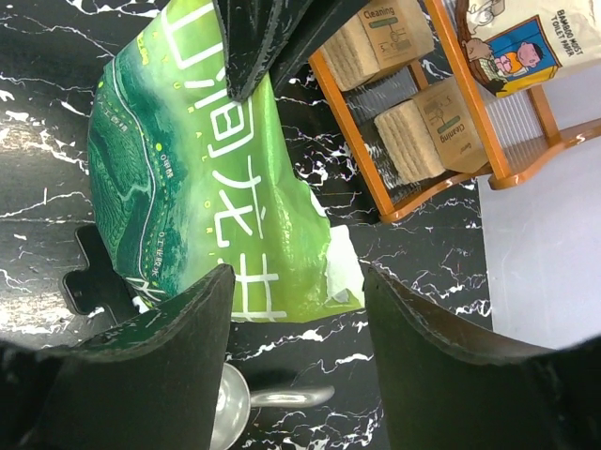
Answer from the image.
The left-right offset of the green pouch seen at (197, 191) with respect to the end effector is 5.8 centimeters to the left.
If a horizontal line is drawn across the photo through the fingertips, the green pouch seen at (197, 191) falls above it.
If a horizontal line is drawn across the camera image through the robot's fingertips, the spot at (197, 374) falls below it.
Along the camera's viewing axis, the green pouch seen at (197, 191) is 20.6 centimeters out.
